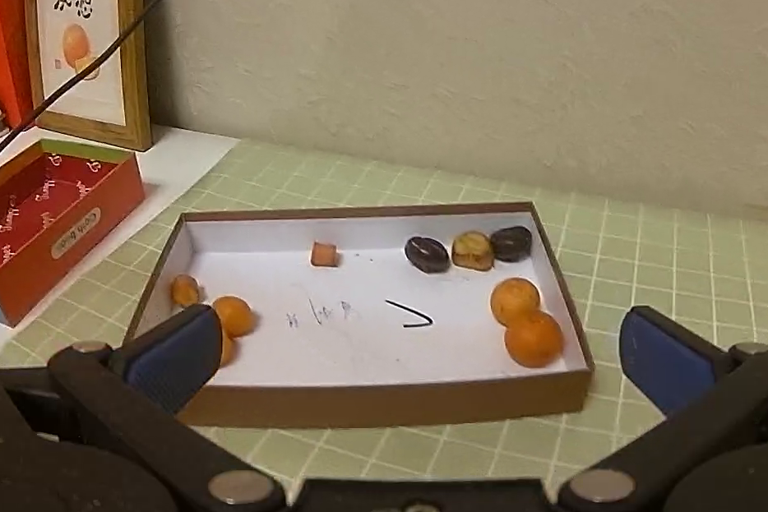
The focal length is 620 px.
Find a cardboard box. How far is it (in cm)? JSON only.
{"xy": [11, 233], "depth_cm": 55.8}
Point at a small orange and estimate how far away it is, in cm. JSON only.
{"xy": [513, 297], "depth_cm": 45.0}
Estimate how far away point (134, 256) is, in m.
0.535
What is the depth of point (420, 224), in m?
0.540
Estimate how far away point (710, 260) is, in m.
0.530
